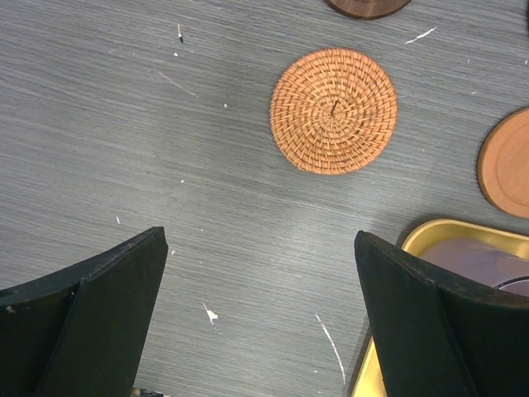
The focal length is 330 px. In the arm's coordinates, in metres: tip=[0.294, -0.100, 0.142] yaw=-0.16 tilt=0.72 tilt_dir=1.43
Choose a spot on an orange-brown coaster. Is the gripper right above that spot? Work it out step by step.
Orange-brown coaster: at (504, 155)
Going straight down, the gripper lands at: (264, 196)
Error right in the picture ≈ 0.189 m
Error up in the picture ≈ 0.039 m
Picture right, in the arm's axes = (cos(yaw), sin(yaw)) = (cos(-0.16), sin(-0.16)) = (0.987, -0.159)
Picture up, in the arm's axes = (-sin(yaw), cos(yaw)) = (0.159, 0.987)
Move = error right × picture right + error up × picture up = 0.189 × (0.987, -0.159) + 0.039 × (0.159, 0.987) = (0.193, 0.008) m
New position = tip + move = (0.294, -0.100) + (0.193, 0.008) = (0.487, -0.092) m
Length of the move = √(0.193² + 0.008²) = 0.193 m
Lined up (within 0.02 m)? 0.193 ≥ 0.02, so no
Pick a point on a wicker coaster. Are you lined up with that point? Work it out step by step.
Wicker coaster: at (333, 107)
Going straight down, the gripper lands at: (264, 196)
Error right in the picture ≈ 0.053 m
Error up in the picture ≈ 0.072 m
Picture right, in the arm's axes = (cos(yaw), sin(yaw)) = (cos(-0.16), sin(-0.16)) = (0.987, -0.159)
Picture up, in the arm's axes = (-sin(yaw), cos(yaw)) = (0.159, 0.987)
Move = error right × picture right + error up × picture up = 0.053 × (0.987, -0.159) + 0.072 × (0.159, 0.987) = (0.064, 0.063) m
New position = tip + move = (0.294, -0.100) + (0.064, 0.063) = (0.358, -0.037) m
Length of the move = √(0.064² + 0.063²) = 0.090 m
Lined up (within 0.02 m)? 0.090 ≥ 0.02, so no
